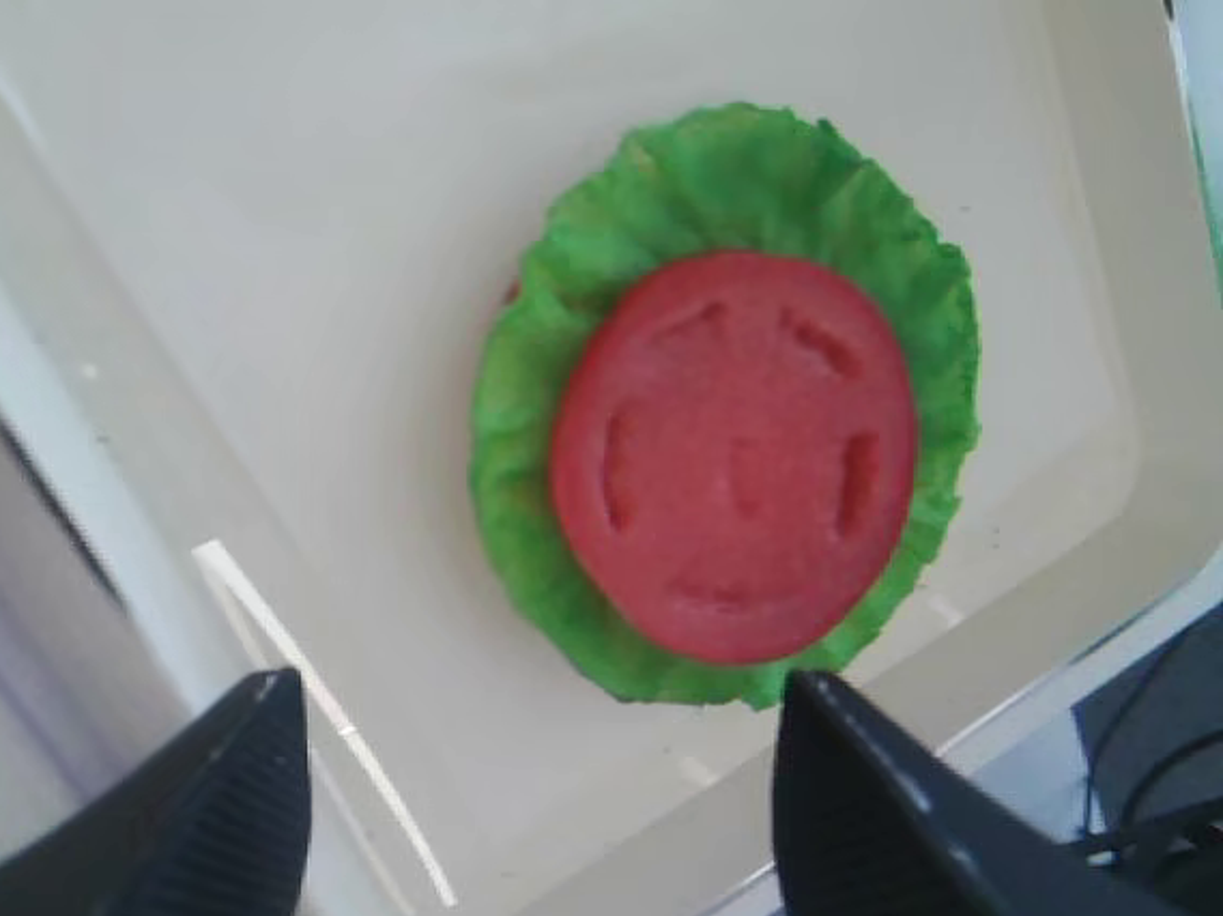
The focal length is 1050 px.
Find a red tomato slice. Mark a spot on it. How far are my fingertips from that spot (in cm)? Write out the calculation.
Where the fingertips would meet: pixel (546, 711), depth ≈ 12.1 cm
Red tomato slice: pixel (734, 461), depth ≈ 20.2 cm
Ahead = object depth − fingertip depth = 20.2 − 12.1 = 8.1 cm
Right of the fingertips ≈ 3.7 cm
Down from the fingertips ≈ -2.9 cm
Straight-line distance = √(ahead² + right² + down²) = √(8.1² + 3.7² + (-2.9)²) = 9.4 cm
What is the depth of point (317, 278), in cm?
19.9
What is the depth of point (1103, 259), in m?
0.263
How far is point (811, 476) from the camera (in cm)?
20.7
